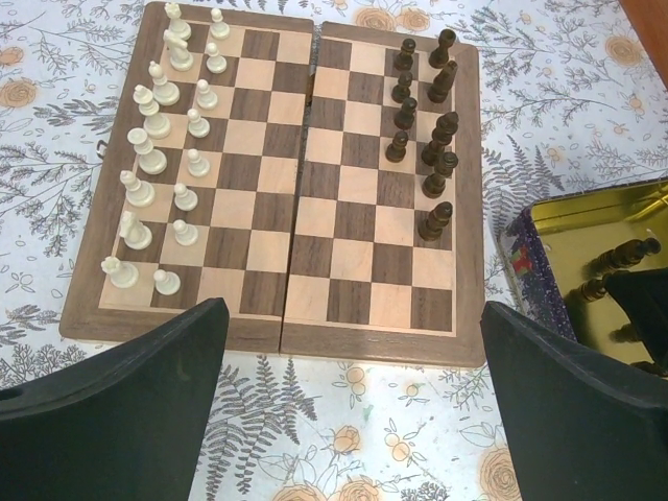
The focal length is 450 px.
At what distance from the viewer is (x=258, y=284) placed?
31.6 centimetres

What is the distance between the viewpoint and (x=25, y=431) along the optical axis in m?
0.06

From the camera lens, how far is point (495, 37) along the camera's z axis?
0.44 m

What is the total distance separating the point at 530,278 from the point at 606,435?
271mm

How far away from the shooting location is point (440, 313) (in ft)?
1.04

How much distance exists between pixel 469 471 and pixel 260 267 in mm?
204

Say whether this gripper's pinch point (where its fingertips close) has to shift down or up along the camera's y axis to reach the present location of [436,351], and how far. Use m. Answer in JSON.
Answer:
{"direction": "down", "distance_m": 0.050}

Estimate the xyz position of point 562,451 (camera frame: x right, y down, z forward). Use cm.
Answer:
(4.8, 4.2, 8.9)

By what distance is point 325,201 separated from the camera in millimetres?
340

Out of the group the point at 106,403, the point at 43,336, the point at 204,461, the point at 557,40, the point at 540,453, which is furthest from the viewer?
the point at 557,40

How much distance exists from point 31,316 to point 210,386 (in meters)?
0.26

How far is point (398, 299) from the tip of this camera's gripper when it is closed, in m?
0.17

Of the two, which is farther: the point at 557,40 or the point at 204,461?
the point at 557,40

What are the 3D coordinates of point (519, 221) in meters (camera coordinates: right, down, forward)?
(0.139, -0.022, 0.327)

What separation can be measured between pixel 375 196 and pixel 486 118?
15.0cm

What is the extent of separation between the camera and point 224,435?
0.31 meters

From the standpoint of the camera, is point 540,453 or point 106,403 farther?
point 540,453

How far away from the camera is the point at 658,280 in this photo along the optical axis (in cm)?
26.9

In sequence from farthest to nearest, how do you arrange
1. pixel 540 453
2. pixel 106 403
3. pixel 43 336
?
pixel 43 336 > pixel 540 453 > pixel 106 403

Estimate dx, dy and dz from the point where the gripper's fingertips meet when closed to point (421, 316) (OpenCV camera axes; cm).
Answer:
(5.4, 2.7, 16.6)

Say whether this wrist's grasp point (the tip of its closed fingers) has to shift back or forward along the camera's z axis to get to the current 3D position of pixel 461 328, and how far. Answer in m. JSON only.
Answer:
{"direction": "forward", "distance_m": 0.166}

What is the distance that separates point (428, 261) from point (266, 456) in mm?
176

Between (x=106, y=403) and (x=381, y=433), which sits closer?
(x=106, y=403)

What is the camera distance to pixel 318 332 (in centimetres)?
30.7

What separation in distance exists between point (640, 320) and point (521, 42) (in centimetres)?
30.4

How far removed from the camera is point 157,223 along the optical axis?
327 millimetres

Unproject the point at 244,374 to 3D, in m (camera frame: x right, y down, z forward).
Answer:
(-0.062, 0.087, 0.320)
